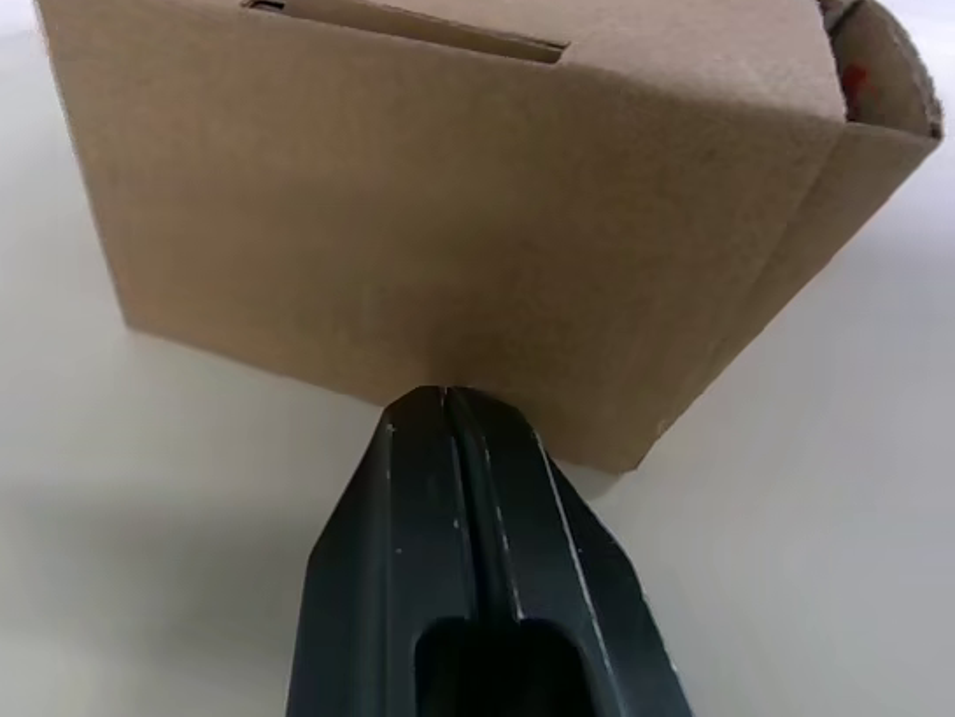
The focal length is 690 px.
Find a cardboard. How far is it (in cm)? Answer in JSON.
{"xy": [540, 177], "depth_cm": 7.1}
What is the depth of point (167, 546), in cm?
8.8
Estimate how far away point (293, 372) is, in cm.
10.7
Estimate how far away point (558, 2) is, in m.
0.07
